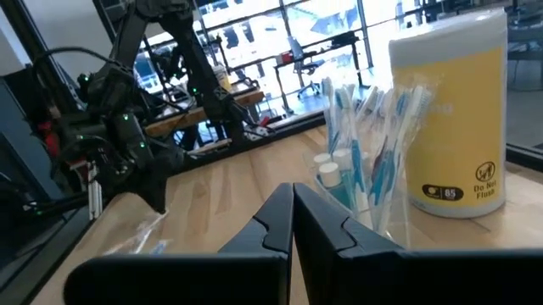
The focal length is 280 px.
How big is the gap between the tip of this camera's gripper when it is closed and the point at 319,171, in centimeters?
22.8

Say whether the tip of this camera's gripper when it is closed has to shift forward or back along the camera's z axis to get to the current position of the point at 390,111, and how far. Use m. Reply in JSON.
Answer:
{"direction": "forward", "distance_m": 0.182}

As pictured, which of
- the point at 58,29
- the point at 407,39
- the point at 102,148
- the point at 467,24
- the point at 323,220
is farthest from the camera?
the point at 58,29

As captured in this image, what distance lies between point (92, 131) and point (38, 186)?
10.000ft

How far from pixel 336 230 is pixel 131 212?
62.8cm

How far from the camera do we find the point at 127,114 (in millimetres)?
492

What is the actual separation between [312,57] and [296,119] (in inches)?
152.18

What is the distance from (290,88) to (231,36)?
1.252 metres

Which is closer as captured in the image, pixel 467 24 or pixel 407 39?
pixel 467 24

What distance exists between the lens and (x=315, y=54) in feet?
14.304

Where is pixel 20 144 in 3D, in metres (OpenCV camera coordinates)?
(-2.453, -0.051, 2.671)

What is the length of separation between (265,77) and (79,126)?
164.97 inches

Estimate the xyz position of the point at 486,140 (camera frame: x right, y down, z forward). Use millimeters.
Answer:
(219, -10, 274)

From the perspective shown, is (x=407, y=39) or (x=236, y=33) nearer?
(x=407, y=39)

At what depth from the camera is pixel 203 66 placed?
0.653 m

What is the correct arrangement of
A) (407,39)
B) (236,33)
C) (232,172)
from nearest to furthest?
(407,39) < (232,172) < (236,33)

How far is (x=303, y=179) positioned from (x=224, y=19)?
4.397 m

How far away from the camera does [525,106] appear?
2.311 meters

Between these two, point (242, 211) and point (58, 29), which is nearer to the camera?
point (242, 211)

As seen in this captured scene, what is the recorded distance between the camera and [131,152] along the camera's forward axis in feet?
1.571

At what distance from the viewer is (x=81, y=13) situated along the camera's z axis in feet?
10.408

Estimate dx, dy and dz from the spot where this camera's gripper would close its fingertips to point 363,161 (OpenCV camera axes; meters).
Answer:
(0.096, -0.005, 0.204)

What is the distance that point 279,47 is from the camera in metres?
4.463

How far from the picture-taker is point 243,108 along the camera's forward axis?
2.430 ft

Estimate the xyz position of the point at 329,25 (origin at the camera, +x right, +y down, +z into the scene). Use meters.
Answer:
(0.966, -2.007, 4.420)

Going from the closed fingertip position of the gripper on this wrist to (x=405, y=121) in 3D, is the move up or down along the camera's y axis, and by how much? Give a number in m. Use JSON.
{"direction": "up", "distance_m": 0.047}

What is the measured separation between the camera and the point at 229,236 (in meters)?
0.414
